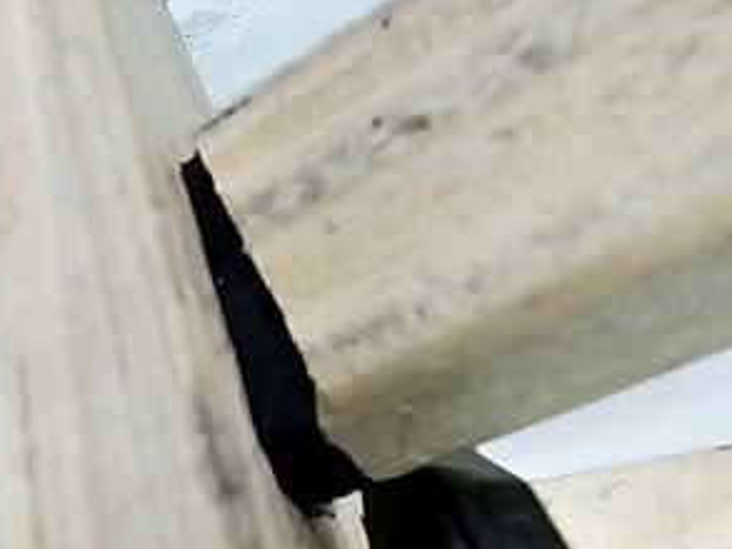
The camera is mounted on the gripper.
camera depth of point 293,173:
68 mm
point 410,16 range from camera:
72 mm
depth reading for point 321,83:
72 mm
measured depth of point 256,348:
61 mm
